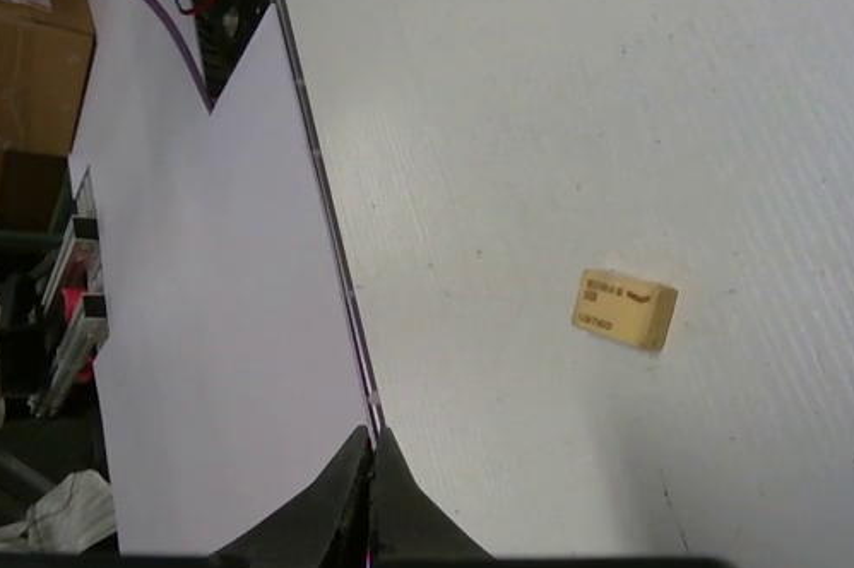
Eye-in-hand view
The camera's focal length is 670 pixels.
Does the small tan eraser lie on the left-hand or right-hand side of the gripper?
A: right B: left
A: right
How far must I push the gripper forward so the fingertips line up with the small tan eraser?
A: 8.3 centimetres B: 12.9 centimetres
A: 8.3 centimetres
